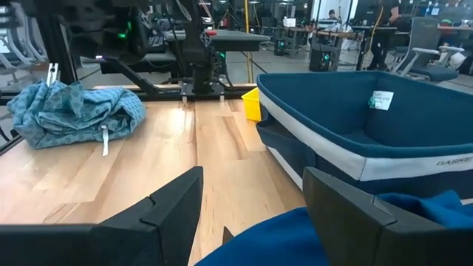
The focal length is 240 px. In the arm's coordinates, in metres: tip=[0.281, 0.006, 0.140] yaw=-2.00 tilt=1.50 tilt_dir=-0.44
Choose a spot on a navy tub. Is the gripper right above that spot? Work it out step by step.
Navy tub: at (409, 162)
Where the gripper would land: below the picture
Gap right in the picture ~ 0.140 m
Gap up in the picture ~ 0.082 m
Picture right, in the arm's axes = (cos(yaw), sin(yaw)) = (cos(-2.00), sin(-2.00)) = (-0.416, -0.909)
Picture up, in the arm's axes = (-sin(yaw), cos(yaw)) = (0.909, -0.416)
Move = gap right * picture right + gap up * picture up = 0.140 * (-0.416, -0.909) + 0.082 * (0.909, -0.416) = (0.016, -0.161) m
Target = tip + move = (0.281, 0.006) + (0.016, -0.161) = (0.297, -0.155) m
Distance to move = sqrt(0.016**2 + (-0.161)**2) = 0.162 m
Lined up (within 0.02 m)? 0.162 >= 0.02, so no
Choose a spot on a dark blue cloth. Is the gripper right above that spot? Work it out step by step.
Dark blue cloth: at (281, 243)
Where the gripper would land: below the picture
Gap right in the picture ~ 0.019 m
Gap up in the picture ~ 0.009 m
Picture right, in the arm's axes = (cos(yaw), sin(yaw)) = (cos(-2.00), sin(-2.00)) = (-0.416, -0.909)
Picture up, in the arm's axes = (-sin(yaw), cos(yaw)) = (0.909, -0.416)
Move = gap right * picture right + gap up * picture up = 0.019 * (-0.416, -0.909) + 0.009 * (0.909, -0.416) = (0.000, -0.021) m
Target = tip + move = (0.281, 0.006) + (0.000, -0.021) = (0.281, -0.015) m
Distance to move = sqrt(0.000**2 + (-0.021)**2) = 0.021 m
Lined up (within 0.02 m)? 0.021 >= 0.02, so no
